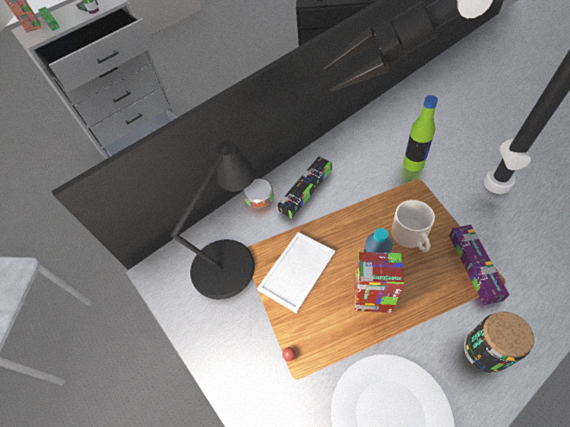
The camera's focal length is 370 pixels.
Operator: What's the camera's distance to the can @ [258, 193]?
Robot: 105.1 cm
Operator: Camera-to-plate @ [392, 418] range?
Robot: 73.6 cm
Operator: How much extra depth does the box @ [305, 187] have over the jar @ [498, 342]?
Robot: 36.8 cm
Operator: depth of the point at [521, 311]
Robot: 83.3 cm
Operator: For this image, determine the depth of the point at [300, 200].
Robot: 102.3 cm
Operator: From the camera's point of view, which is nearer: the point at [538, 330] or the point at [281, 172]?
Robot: the point at [538, 330]
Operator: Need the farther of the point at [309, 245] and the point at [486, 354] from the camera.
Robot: the point at [309, 245]
